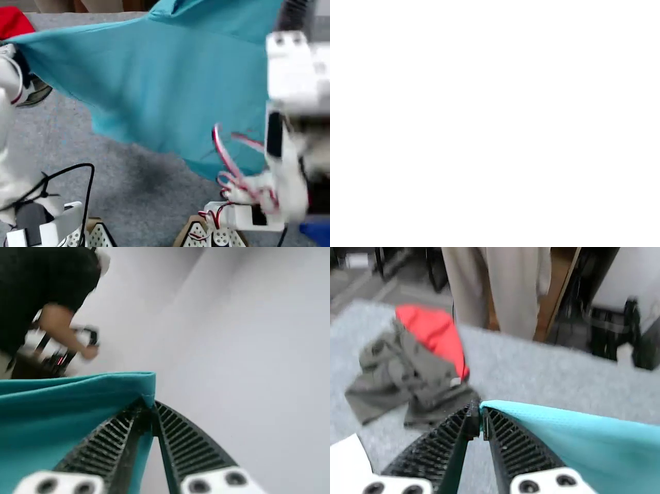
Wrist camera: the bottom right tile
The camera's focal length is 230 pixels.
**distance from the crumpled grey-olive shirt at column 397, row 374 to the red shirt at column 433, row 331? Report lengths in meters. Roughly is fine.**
0.14 meters or so.

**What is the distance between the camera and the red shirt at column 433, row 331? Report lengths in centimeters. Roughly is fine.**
52 centimeters or so.

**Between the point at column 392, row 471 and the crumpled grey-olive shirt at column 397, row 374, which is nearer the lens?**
That's the point at column 392, row 471.

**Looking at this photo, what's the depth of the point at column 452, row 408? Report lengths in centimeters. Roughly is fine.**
It's 41 centimeters away.

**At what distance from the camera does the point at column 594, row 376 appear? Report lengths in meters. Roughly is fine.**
Somewhere near 0.50 meters.

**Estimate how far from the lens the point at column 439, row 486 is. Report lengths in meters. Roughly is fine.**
Close to 0.07 meters.

